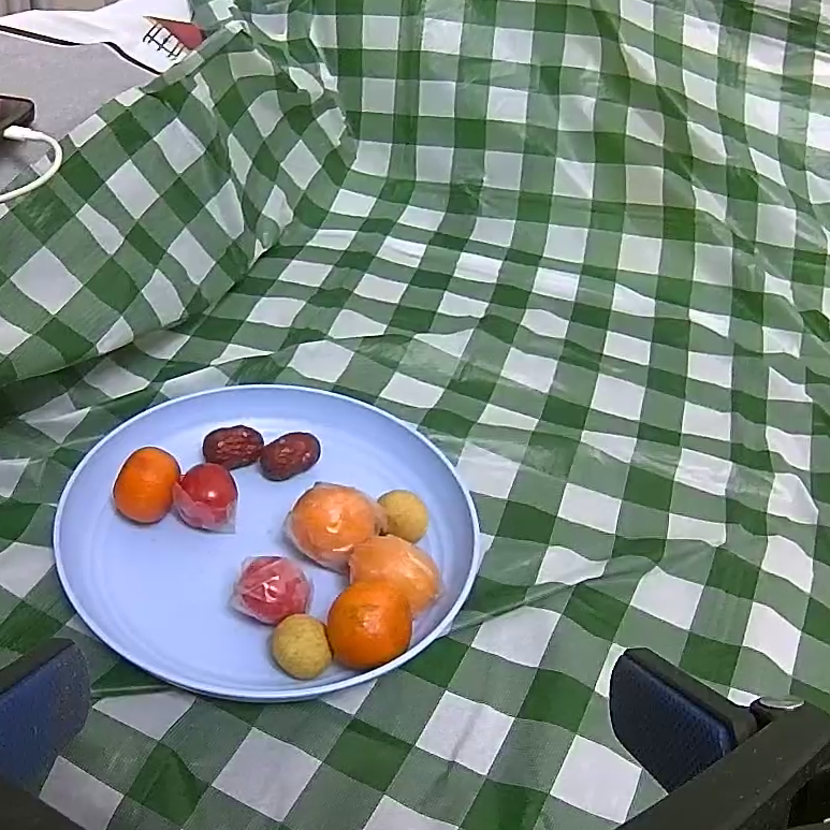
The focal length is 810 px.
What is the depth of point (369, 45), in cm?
64.3
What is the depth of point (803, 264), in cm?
54.7
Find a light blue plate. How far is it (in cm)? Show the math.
Position in the image: (151, 593)
Opposite edges: (54, 543), (477, 543)
Apparent size = 477 - 54 = 423 px
True size: about 19.6 cm
Depth = focal length * true size / apparent size = 810 * 19.6 / 423 = 37.5 cm
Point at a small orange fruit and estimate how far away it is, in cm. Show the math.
Position in the image: (372, 612)
Opposite edges: (368, 581), (368, 669)
Apparent size = 669 - 581 = 88 px
True size: about 3.7 cm
Depth = focal length * true size / apparent size = 810 * 3.7 / 88 = 34.1 cm
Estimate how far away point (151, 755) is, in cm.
29.5
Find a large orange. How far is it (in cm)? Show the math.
Position in the image: (384, 558)
Opposite edges: (356, 547), (438, 593)
Apparent size = sqrt((438 - 356)^2 + (593 - 547)^2) = 94 px
True size: about 4.1 cm
Depth = focal length * true size / apparent size = 810 * 4.1 / 94 = 35.3 cm
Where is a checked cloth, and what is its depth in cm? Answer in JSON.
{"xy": [742, 180], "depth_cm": 55.2}
